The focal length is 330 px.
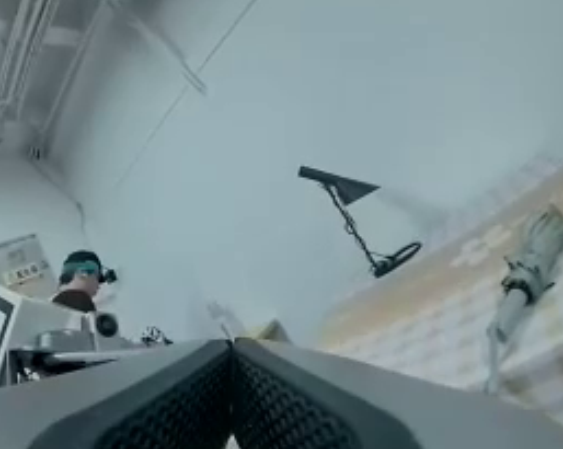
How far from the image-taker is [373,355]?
71.1 centimetres

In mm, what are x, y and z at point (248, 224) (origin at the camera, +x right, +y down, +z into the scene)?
(-175, 2, 1783)

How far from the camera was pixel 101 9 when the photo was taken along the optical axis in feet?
5.372

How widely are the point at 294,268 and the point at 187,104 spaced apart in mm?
1077

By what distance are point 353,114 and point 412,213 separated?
49.4cm

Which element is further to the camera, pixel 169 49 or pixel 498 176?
pixel 169 49

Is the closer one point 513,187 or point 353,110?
point 513,187

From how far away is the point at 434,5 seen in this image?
109.8 centimetres

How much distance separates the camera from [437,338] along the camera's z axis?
0.606 m

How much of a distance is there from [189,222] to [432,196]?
1.340m

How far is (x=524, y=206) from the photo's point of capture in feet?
2.662

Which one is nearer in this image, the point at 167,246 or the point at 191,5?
the point at 191,5

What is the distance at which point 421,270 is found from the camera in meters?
0.988

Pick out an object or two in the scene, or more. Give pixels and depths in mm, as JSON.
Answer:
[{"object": "umbrella", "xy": [531, 259], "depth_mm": 491}]

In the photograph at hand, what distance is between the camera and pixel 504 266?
65.2cm

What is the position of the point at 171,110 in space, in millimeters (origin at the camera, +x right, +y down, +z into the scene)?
(-630, -657, 1768)

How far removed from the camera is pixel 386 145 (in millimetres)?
1366

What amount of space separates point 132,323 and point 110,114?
1679mm
